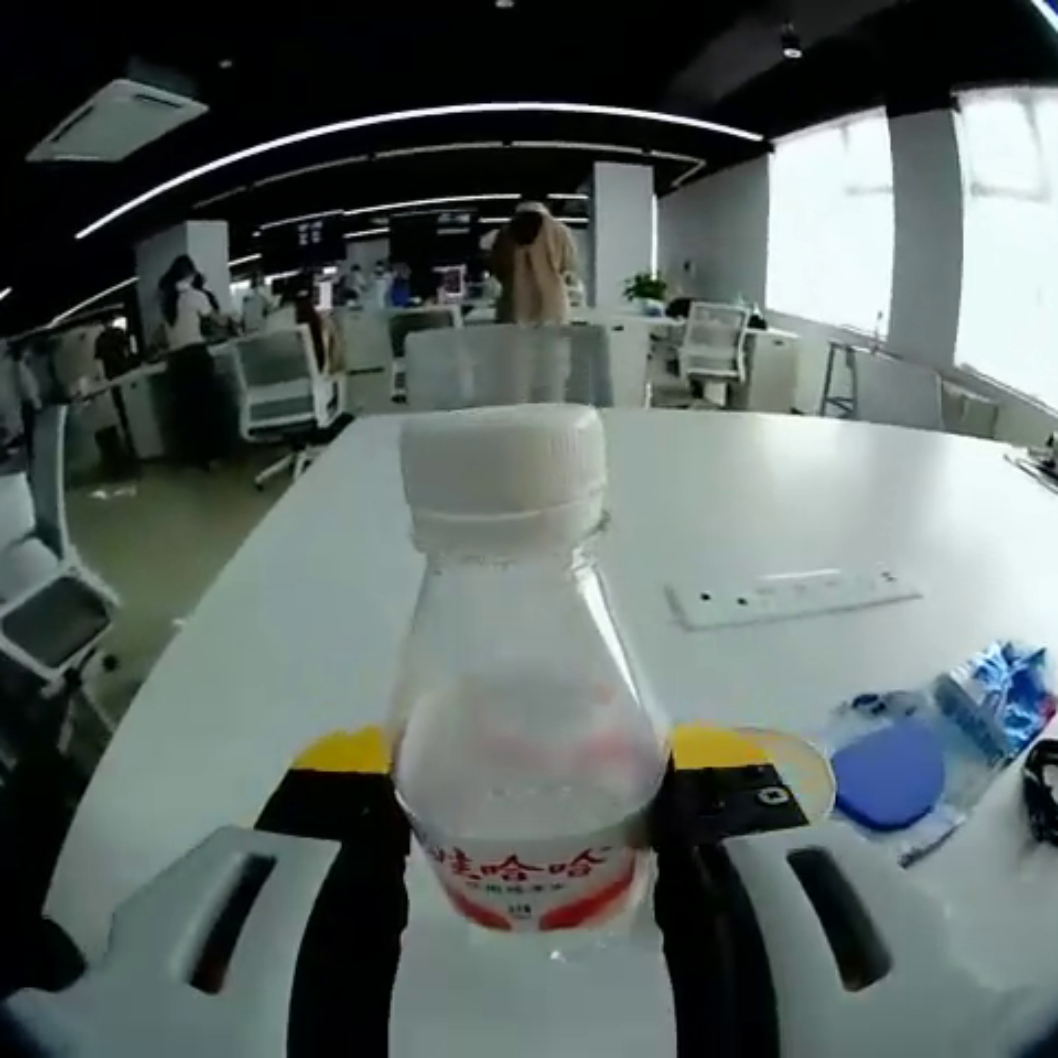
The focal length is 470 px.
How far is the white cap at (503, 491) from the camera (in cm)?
7.0
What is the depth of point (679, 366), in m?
2.961
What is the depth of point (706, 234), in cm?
432.6
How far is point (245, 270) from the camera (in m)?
2.827
